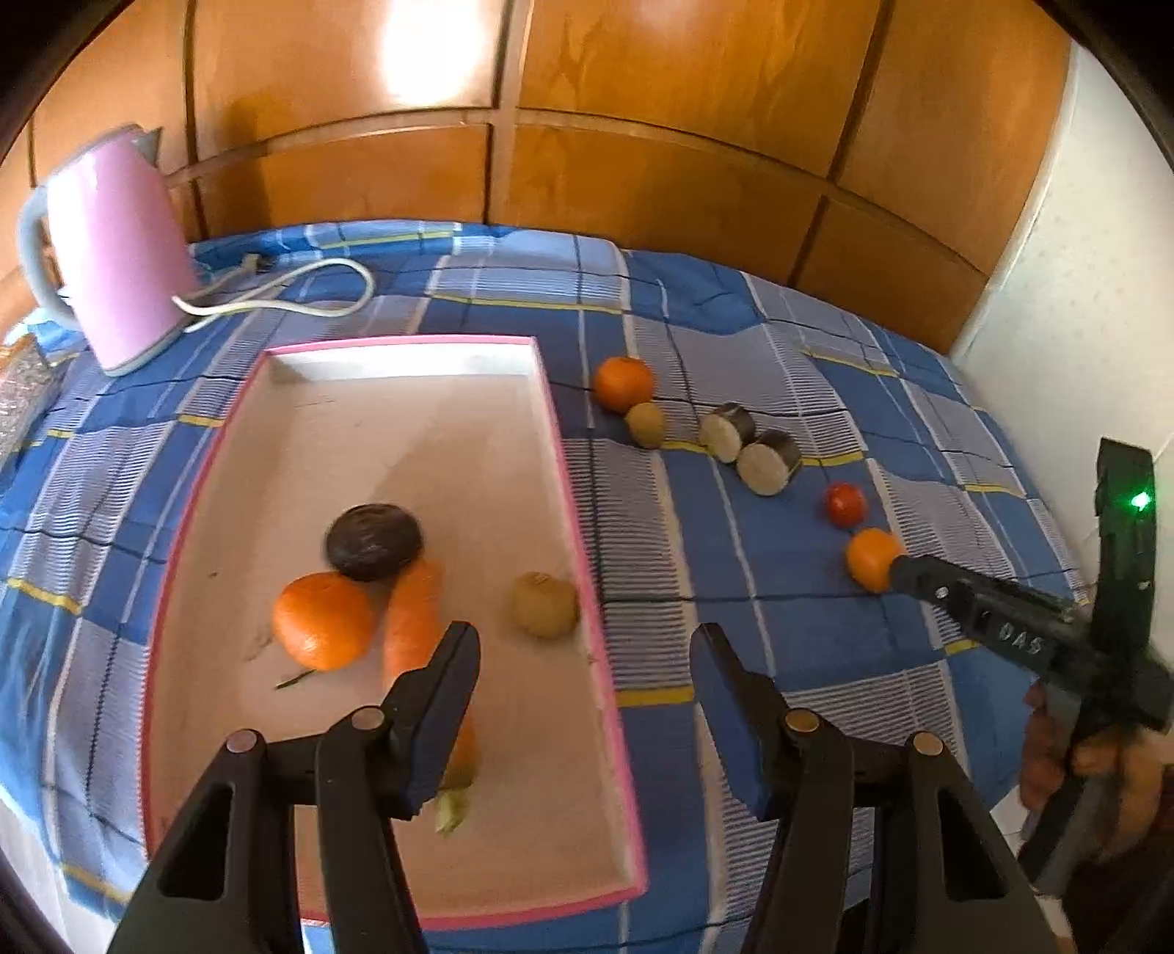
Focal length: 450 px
Relative to the dark avocado, is steering to the right a move toward or away from it?
away from

Which side of centre would the dark avocado appear on in a copy of this photo wrongly mirrored left-to-right twice, left or right?
left

